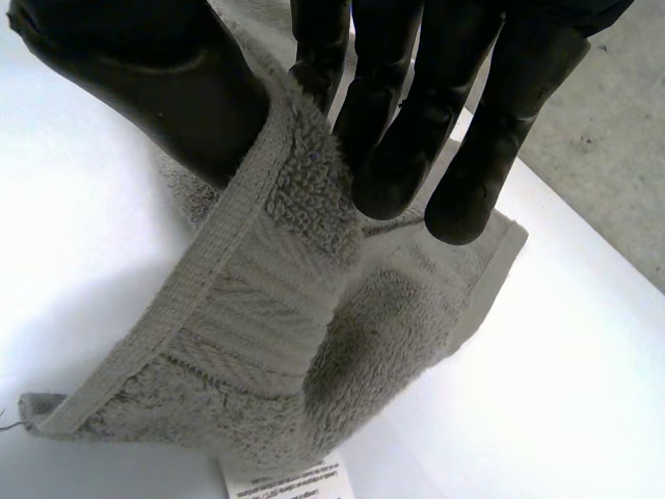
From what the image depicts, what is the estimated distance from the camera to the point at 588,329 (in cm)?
38.6

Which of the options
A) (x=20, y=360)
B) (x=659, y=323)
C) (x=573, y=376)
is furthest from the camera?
(x=659, y=323)

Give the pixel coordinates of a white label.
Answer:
(286, 481)

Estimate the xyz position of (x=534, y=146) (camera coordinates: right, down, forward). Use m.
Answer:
(0.306, -0.149, 0.604)

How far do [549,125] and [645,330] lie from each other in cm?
30.3

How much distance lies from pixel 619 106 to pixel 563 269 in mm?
258

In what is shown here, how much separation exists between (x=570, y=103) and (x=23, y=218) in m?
0.64

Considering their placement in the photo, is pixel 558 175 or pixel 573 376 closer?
pixel 573 376

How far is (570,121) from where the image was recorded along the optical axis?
56.8cm

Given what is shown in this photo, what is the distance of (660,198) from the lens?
0.53 meters

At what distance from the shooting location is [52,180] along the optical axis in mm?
253

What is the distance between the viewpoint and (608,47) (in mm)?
522

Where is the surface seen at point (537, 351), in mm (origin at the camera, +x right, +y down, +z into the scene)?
(171, 86, 332)

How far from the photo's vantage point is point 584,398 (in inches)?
12.69

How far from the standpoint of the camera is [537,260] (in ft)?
1.40

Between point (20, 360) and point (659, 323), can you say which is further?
point (659, 323)

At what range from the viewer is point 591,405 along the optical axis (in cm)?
32.1
